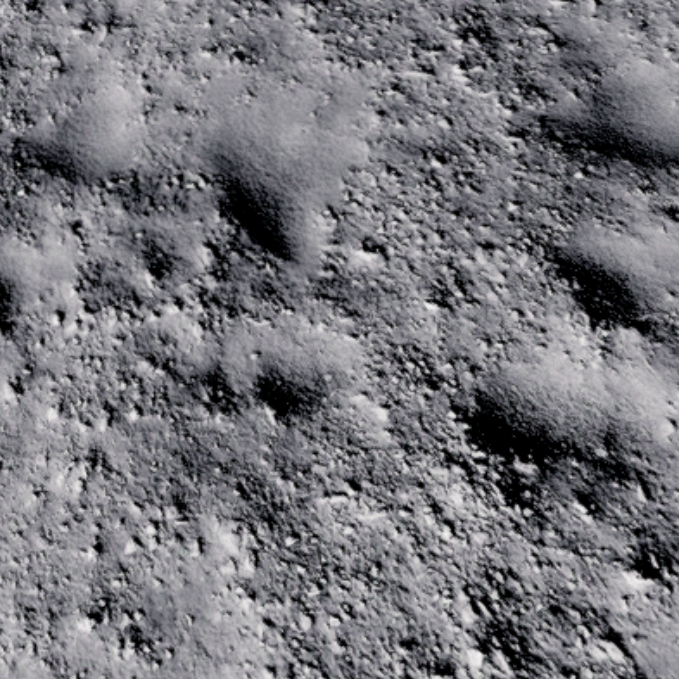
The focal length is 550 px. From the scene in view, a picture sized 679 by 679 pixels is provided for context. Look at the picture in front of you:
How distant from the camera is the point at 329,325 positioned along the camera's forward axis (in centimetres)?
354

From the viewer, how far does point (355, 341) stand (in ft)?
11.4

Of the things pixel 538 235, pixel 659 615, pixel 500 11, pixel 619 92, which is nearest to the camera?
pixel 659 615

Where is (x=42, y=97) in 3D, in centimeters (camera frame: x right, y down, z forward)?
(-249, -206, 474)

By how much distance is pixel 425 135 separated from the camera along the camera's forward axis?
3.89 metres

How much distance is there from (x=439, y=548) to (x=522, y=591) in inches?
17.8

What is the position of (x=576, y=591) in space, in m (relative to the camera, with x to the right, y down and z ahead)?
(1.19, 1.24, 2.77)

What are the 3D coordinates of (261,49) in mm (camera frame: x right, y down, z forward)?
(-635, -2419, 4470)

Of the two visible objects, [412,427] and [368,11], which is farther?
[368,11]

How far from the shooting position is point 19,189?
443cm

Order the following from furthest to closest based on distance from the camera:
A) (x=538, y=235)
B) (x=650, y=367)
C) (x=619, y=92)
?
(x=619, y=92) > (x=538, y=235) > (x=650, y=367)

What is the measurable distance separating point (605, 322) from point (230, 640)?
2701mm

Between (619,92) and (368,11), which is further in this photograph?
(368,11)

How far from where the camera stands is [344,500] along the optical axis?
318cm

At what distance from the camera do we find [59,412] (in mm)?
3711

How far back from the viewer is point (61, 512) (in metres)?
3.49

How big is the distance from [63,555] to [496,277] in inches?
119

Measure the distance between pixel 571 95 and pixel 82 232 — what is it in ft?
12.2

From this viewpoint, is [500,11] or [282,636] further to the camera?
[500,11]

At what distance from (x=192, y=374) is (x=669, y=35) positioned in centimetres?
423

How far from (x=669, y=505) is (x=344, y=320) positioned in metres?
2.06

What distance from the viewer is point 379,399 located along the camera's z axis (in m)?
3.31

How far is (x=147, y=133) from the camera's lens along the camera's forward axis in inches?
172
